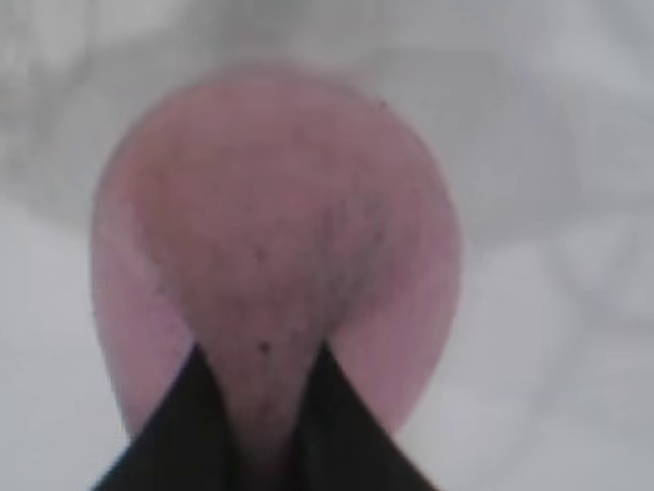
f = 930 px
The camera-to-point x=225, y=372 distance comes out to 11 centimetres.
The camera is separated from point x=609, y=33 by 20 centimetres.
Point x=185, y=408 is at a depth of 10 centimetres.
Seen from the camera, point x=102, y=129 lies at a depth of 20 centimetres.
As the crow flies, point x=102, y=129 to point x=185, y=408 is 12 centimetres.
